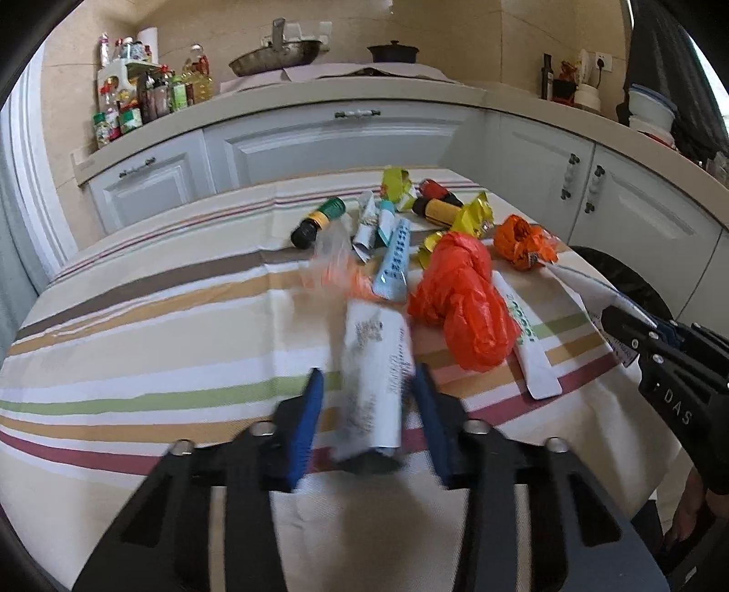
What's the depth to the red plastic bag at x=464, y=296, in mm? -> 126 millimeters.
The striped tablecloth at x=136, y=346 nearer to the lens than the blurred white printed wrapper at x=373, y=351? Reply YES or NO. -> NO.
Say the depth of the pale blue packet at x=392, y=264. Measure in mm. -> 192 millimeters.
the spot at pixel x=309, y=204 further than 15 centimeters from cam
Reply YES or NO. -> YES.
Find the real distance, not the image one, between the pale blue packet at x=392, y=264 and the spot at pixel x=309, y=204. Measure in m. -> 0.172 meters.
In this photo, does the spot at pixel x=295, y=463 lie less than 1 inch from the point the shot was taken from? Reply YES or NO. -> NO.
